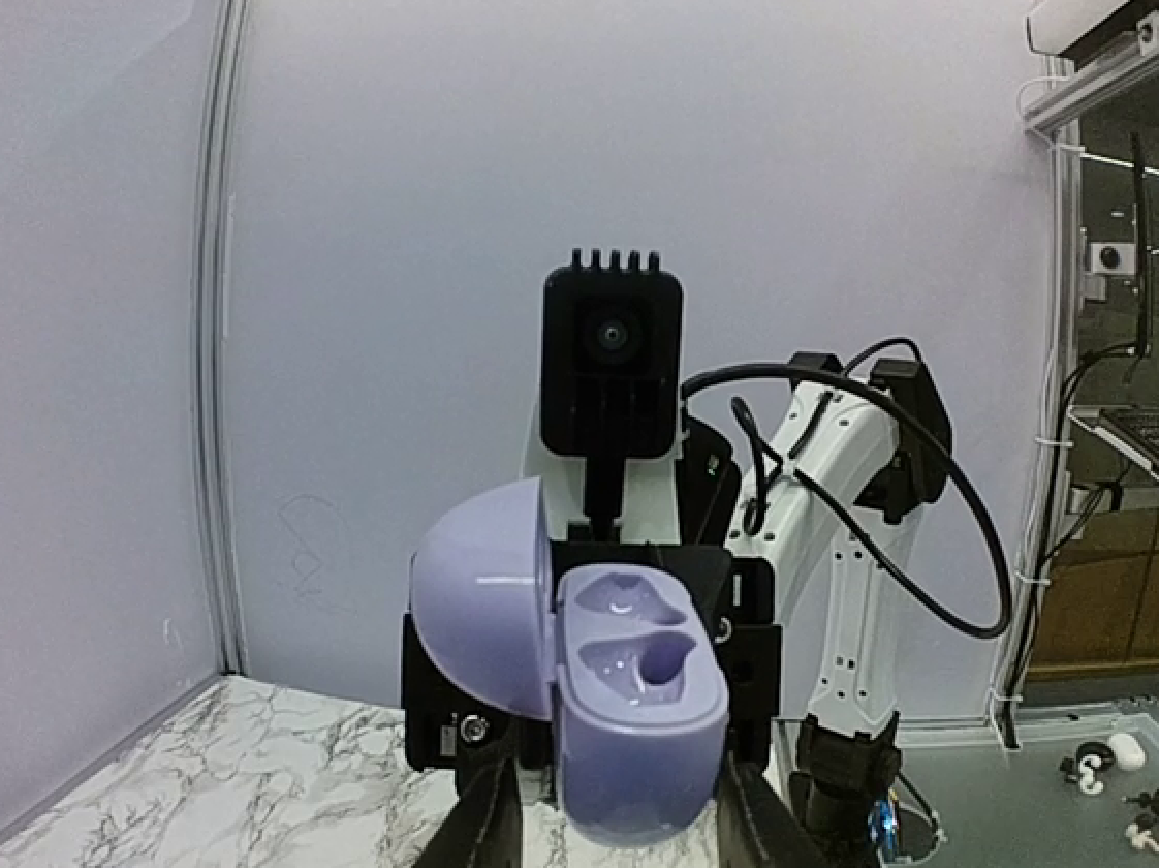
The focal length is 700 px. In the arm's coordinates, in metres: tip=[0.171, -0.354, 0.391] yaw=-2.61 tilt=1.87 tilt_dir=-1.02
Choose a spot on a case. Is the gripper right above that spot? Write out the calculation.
Case: at (641, 718)
Where the gripper would land: (618, 796)
Error right in the image ≈ 0.001 m
Error up in the image ≈ -0.011 m (measured in the arm's xy plane; from this camera angle, the point appears above the landing spot)
Image right, in the arm's axes = (cos(yaw), sin(yaw)) = (cos(-2.61), sin(-2.61)) = (-0.862, -0.507)
Image up, in the arm's axes = (-sin(yaw), cos(yaw)) = (0.507, -0.862)
Move = error right × image right + error up × image up = 0.001 × (-0.862, -0.507) + (-0.011) × (0.507, -0.862) = (-0.006, 0.009) m
Target = tip + move = (0.171, -0.354) + (-0.006, 0.009) = (0.165, -0.345) m
Distance to move = √((-0.006)² + 0.009²) = 0.011 m
Lined up (within 0.02 m)? 0.011 < 0.02, so yes
